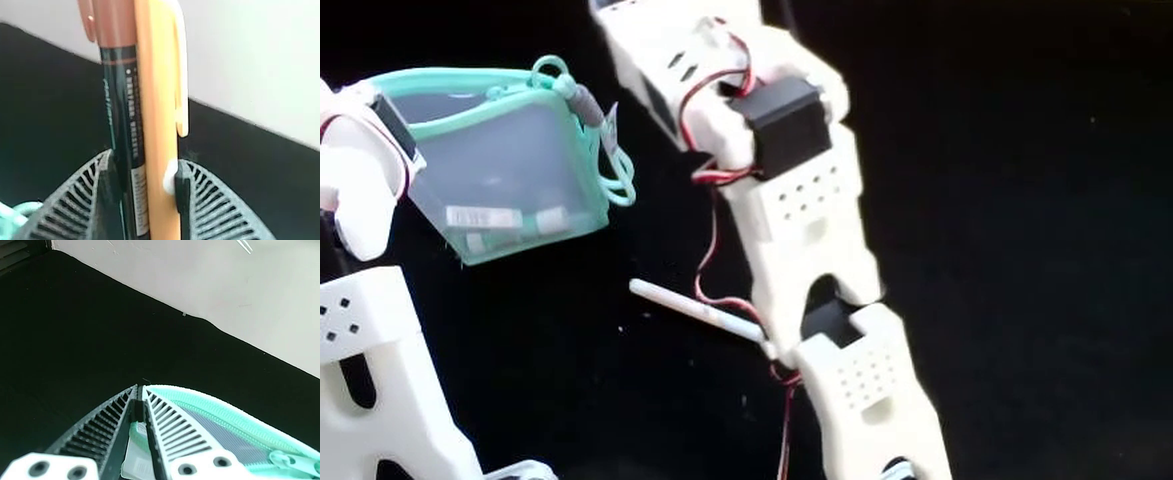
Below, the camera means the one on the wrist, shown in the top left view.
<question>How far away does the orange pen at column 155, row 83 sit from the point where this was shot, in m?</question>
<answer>0.11</answer>
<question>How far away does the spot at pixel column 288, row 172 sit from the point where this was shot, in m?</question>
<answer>0.43</answer>
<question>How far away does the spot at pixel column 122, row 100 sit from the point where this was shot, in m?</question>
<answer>0.11</answer>
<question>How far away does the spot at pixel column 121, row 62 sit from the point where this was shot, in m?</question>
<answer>0.11</answer>
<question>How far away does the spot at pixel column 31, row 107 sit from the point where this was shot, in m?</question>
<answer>0.51</answer>
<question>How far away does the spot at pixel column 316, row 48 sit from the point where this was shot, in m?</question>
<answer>0.31</answer>
